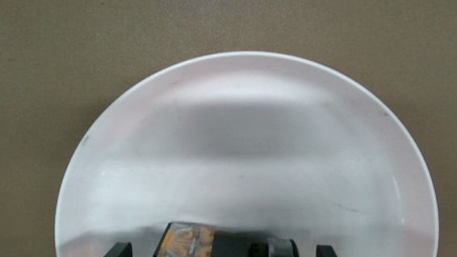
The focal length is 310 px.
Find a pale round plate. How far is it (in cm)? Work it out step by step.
Location: (262, 141)
Endpoints: (60, 191), (433, 191)
Apparent size = 433 - 60 = 373 px
Real size ≈ 17.4 cm
Depth = focal length · real size / apparent size = 310 · 17.4 / 373 = 14.5 cm
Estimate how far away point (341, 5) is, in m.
0.151
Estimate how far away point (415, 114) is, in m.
0.160
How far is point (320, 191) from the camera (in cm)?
16.3
